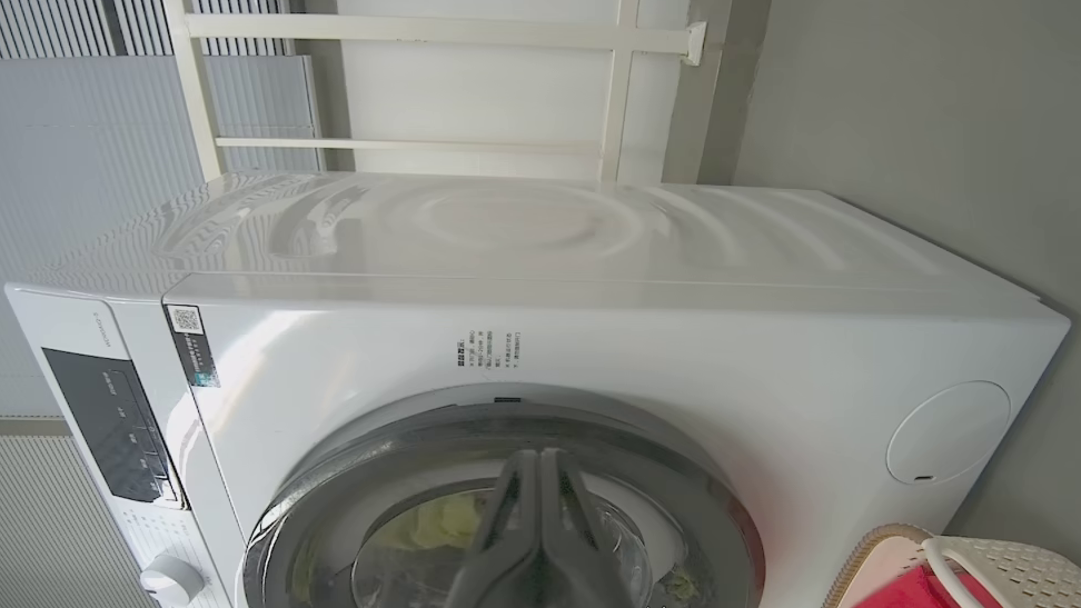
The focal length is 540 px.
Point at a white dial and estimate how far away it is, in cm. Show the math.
Location: (170, 577)
Edges: (151, 562), (190, 598)
Span in the image = sqrt((190 - 151)^2 + (598 - 562)^2) = 53 px
True span: about 4.9 cm
Depth = focal length * true span / span in the image = 540 * 4.9 / 53 = 49.9 cm
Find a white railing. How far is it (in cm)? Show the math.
Location: (620, 38)
Edges: (180, 79), (628, 79)
Span in the image = 628 - 180 = 448 px
True span: about 71.1 cm
Depth = focal length * true span / span in the image = 540 * 71.1 / 448 = 85.7 cm
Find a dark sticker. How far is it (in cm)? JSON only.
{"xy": [185, 319], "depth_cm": 35.6}
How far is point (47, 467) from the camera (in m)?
1.232
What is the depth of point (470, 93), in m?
0.960
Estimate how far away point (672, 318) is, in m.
0.358
